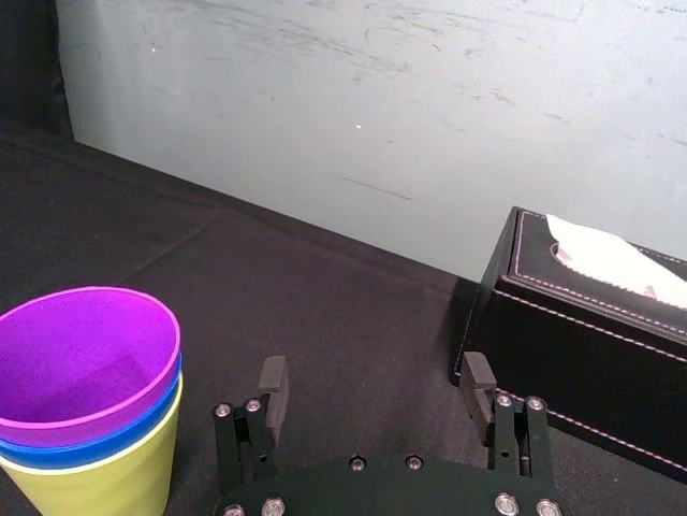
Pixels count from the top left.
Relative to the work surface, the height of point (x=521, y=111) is 5 inches.
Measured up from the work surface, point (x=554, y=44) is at 8 inches.
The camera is 9 inches above the work surface.
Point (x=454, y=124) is 3 inches above the work surface.
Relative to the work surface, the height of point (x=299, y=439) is 0 inches.
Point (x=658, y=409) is 2 inches above the work surface.
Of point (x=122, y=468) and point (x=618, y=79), point (x=122, y=468) is lower.
